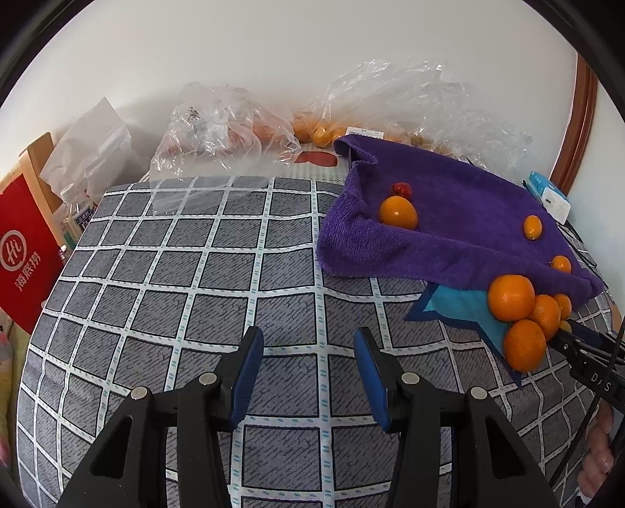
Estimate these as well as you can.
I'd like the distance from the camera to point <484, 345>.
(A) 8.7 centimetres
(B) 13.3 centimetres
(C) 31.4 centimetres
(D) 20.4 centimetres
B
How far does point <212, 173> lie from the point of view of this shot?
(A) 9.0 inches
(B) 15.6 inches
A
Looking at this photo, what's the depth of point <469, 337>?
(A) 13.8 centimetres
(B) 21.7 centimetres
A
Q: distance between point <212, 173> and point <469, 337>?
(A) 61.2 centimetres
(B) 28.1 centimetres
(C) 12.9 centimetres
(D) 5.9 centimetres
B
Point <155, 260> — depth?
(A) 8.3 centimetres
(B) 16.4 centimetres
B
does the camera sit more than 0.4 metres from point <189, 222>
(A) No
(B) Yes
A
